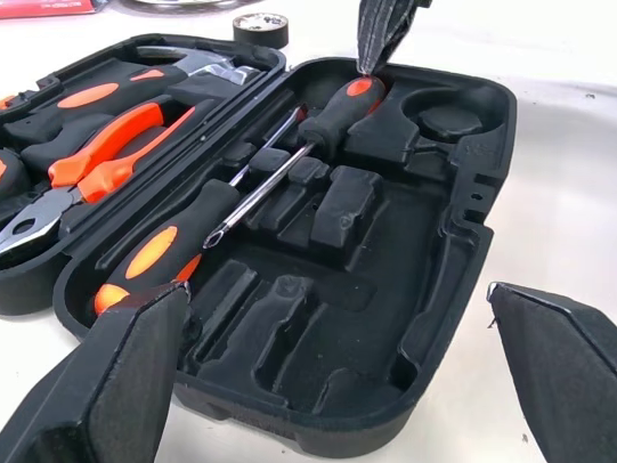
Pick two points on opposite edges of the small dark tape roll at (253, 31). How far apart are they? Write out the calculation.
Physical span ~ 4.9 cm
Opposite edges: (233, 31), (287, 31)
Apparent span = 287 - 233 = 54 px
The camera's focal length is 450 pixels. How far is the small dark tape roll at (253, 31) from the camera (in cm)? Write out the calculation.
Depth = focal length * physical span / apparent span = 450 * 4.9 / 54 = 40.8 cm
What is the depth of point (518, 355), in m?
0.092
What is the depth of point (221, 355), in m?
0.161
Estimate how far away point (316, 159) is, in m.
0.226
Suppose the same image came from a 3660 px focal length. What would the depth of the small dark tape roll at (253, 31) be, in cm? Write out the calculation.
Depth = focal length * physical span / apparent span = 3660 * 4.9 / 54 = 332.1 cm
